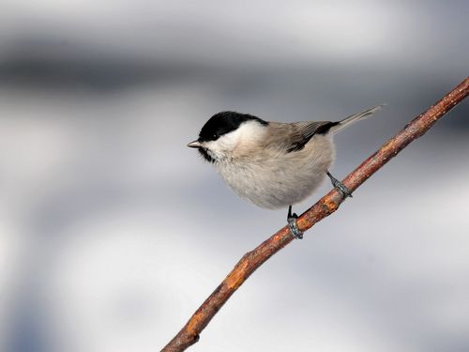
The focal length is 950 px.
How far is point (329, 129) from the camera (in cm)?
47.0
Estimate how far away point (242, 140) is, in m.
0.443
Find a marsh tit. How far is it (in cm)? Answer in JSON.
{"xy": [272, 158], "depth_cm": 44.5}
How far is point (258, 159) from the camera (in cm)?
44.0
